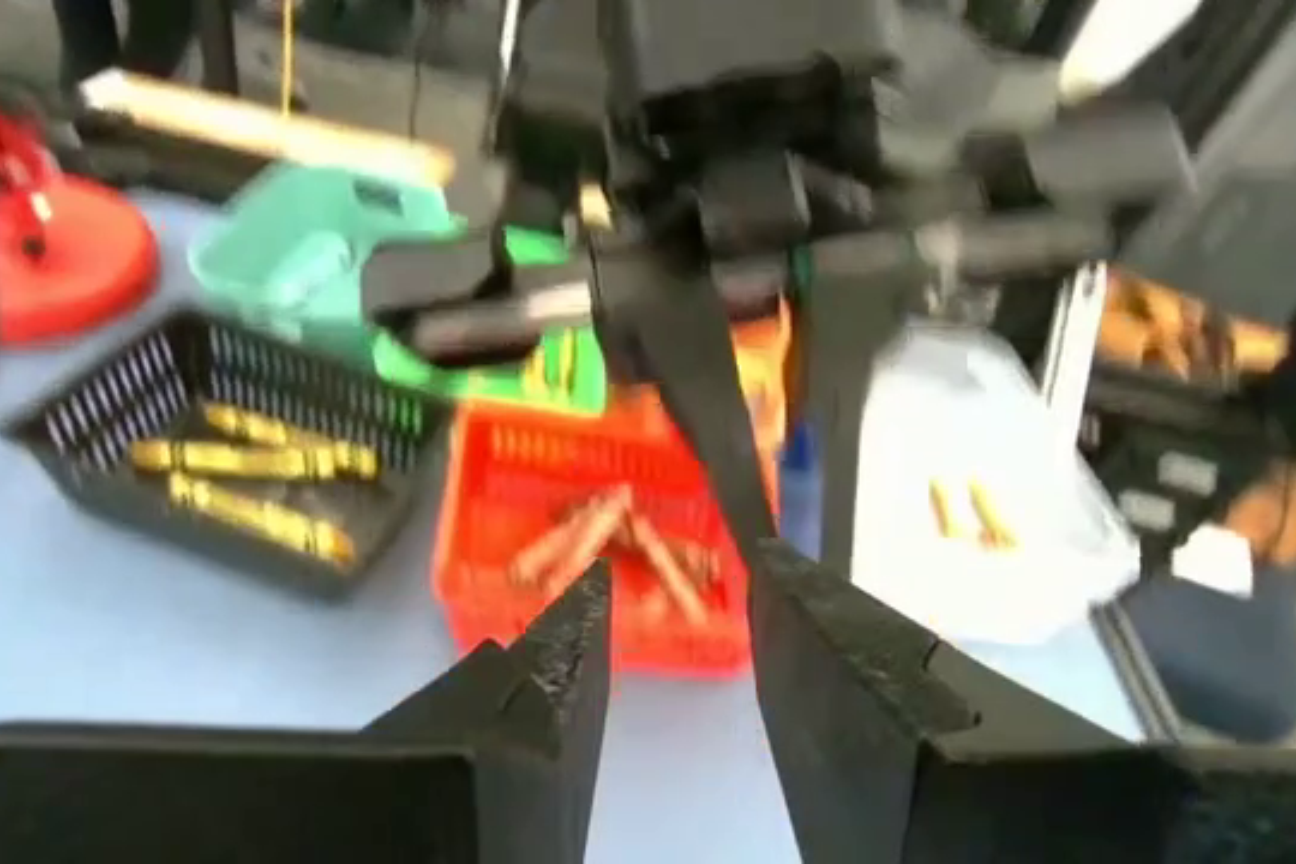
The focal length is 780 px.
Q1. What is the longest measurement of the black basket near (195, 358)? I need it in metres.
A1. 0.158 metres

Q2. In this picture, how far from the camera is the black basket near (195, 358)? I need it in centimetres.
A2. 38.7 centimetres

